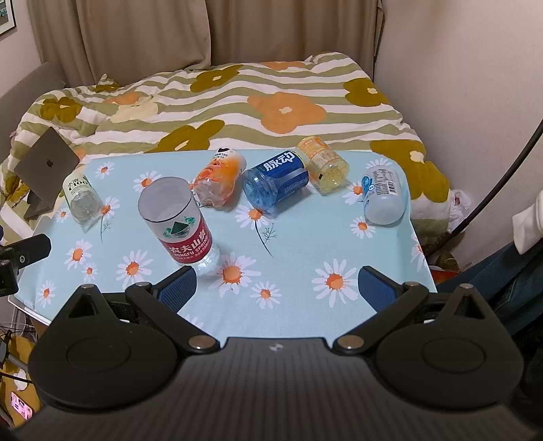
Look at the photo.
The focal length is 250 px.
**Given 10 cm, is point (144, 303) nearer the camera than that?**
Yep

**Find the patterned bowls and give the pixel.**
I can't spot any patterned bowls.

